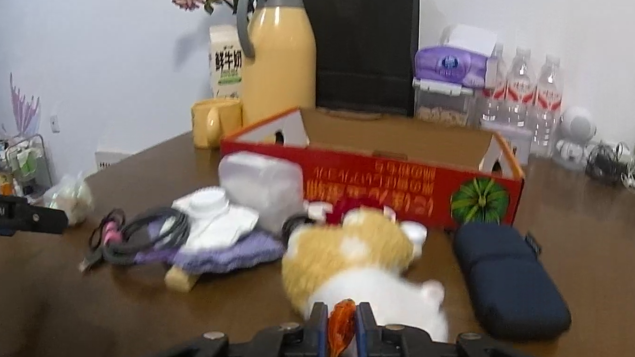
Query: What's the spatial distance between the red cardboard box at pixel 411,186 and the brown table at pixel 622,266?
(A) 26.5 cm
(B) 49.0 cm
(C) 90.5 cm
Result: (A)
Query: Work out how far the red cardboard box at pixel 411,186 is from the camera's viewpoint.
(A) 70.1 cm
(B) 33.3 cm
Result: (B)
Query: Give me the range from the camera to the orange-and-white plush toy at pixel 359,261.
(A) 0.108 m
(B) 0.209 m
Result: (B)
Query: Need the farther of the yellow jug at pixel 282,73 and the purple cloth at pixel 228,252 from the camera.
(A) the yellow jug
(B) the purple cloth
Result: (A)
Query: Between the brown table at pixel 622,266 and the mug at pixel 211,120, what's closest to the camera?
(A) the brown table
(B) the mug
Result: (A)
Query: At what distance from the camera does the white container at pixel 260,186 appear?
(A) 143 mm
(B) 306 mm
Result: (B)
